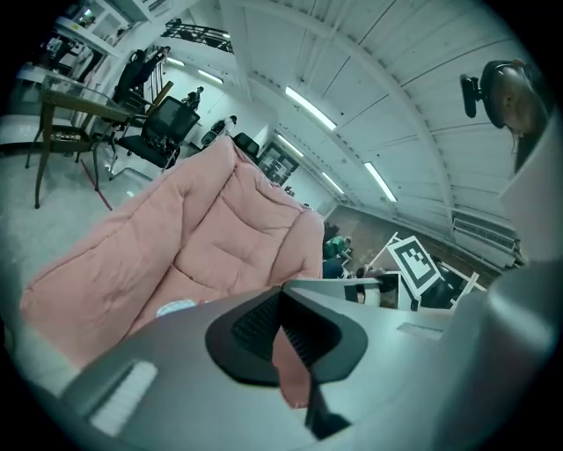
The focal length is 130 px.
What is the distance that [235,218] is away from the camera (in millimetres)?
530

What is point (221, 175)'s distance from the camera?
0.458m

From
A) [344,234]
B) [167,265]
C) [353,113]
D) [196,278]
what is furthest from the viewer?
[344,234]

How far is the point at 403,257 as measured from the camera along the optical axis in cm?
11.9

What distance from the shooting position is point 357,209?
485.7 cm

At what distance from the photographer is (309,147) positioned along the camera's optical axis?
4409mm

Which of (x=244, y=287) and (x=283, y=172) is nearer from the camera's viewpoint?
(x=244, y=287)

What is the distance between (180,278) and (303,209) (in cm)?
61.5

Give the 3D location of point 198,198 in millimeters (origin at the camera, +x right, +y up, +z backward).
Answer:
(-266, 83, -387)

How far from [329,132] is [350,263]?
147.93 inches

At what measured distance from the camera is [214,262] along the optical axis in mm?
451

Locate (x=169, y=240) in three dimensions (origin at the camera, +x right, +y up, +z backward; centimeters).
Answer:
(-28.5, -4.3, -28.2)

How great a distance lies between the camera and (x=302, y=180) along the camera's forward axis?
4.602 m

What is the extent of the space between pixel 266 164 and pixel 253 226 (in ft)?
15.617

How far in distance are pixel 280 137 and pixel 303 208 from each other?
4.884 metres

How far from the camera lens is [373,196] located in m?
3.841

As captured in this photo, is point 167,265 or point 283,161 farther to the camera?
point 283,161
